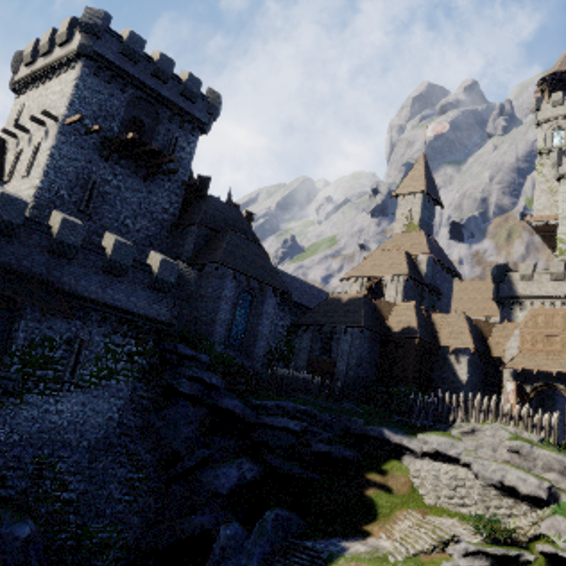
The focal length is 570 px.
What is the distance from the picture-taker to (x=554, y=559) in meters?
23.0

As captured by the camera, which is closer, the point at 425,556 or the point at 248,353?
the point at 425,556

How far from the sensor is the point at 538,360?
3899 centimetres

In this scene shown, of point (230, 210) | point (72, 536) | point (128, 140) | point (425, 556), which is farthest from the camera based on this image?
point (230, 210)

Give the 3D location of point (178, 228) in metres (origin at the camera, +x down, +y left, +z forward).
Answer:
(-4.08, 7.35, 41.48)

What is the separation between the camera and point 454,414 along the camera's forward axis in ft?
120

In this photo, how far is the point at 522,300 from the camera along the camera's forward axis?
56.4m

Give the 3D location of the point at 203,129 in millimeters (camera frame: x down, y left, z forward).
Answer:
(-11757, 5903, 43211)

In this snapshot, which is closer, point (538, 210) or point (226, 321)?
point (226, 321)

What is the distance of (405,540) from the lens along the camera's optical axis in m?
29.4

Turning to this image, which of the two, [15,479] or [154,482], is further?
[154,482]

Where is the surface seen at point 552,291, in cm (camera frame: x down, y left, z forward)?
(64, -2647, 5444)

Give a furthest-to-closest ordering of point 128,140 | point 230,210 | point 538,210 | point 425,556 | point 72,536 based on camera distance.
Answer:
point 538,210 > point 230,210 > point 128,140 > point 72,536 > point 425,556

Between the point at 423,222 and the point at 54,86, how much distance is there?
36.0 meters

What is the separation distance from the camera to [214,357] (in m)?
35.8

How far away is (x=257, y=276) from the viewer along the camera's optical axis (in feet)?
128

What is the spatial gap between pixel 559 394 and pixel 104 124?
40702 millimetres

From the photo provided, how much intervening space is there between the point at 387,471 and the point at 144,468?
548 inches

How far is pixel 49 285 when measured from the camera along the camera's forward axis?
2877 centimetres

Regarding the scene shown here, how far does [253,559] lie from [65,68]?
103 ft

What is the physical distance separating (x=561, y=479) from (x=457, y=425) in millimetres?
6699

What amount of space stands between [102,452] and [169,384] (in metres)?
4.78

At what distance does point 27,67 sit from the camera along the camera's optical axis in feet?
138
